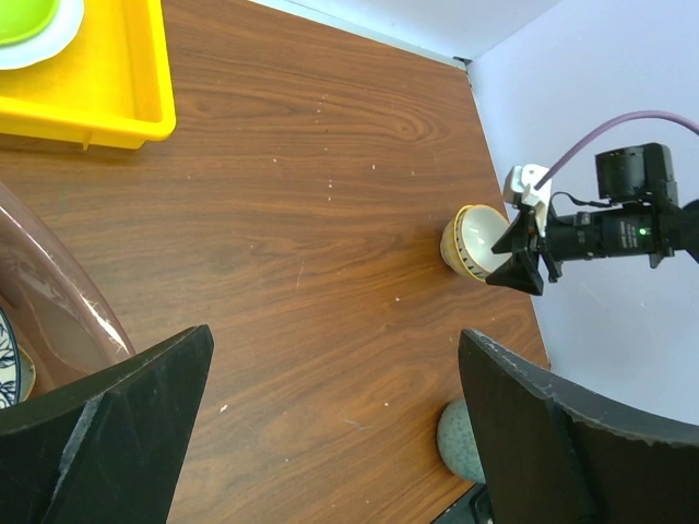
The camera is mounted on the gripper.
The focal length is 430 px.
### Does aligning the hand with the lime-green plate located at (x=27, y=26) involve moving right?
no

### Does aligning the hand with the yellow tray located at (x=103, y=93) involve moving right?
no

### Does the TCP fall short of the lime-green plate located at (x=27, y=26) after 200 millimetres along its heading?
yes

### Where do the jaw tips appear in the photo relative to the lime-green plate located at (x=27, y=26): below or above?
below

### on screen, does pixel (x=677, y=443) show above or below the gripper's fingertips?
below

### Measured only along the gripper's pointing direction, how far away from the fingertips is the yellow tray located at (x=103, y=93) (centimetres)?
30.3

